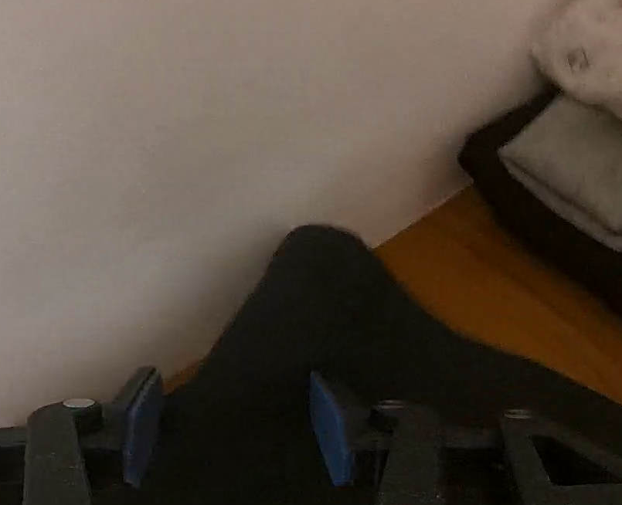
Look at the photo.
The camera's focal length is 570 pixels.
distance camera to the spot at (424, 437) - 0.088 m
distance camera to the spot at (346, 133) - 0.256 m
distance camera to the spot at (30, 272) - 0.208 m
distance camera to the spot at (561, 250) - 0.217 m
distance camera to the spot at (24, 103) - 0.173 m
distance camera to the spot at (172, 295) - 0.251 m
